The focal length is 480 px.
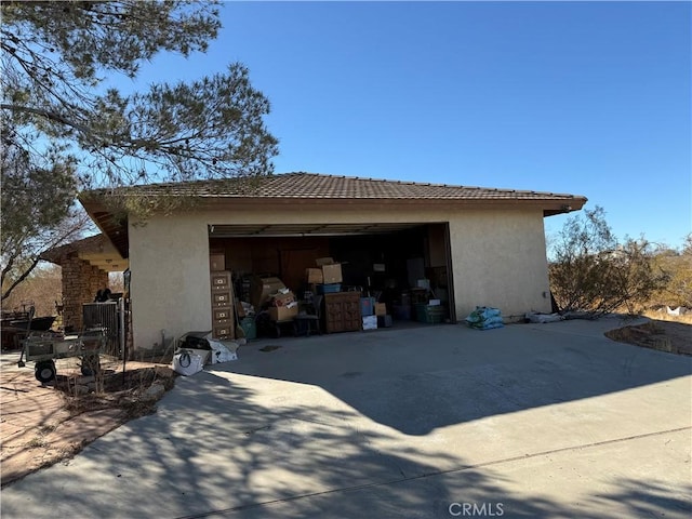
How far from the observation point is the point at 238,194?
8703mm

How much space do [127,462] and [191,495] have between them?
920 millimetres

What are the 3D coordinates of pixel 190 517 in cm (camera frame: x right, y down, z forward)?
(-107, 178, 332)

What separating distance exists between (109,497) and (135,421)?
177cm

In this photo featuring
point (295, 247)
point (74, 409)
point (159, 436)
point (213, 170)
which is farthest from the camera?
point (295, 247)

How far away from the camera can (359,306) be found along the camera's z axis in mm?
11586

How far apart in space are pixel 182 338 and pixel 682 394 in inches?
310

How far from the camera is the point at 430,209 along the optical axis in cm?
1158

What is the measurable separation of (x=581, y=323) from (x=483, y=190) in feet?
14.4

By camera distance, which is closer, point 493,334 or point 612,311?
point 493,334

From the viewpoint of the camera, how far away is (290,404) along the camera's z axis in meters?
5.89

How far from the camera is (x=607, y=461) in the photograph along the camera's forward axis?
4.23 meters

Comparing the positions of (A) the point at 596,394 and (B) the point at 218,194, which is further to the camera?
(B) the point at 218,194

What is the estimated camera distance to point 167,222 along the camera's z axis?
9.56 metres

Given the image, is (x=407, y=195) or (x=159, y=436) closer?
(x=159, y=436)

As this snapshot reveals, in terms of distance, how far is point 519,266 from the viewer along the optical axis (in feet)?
40.9

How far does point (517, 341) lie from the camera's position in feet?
30.3

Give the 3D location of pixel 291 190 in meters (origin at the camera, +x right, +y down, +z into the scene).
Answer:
(-1.25, -1.57, 11.02)

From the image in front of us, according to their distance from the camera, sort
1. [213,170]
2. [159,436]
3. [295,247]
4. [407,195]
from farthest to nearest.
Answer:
[295,247] → [407,195] → [213,170] → [159,436]

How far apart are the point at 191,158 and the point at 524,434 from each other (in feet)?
18.3

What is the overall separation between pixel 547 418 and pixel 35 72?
7.69 m

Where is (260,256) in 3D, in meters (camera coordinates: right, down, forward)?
(-2.74, -0.09, 15.38)

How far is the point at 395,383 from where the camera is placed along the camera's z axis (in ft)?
21.7
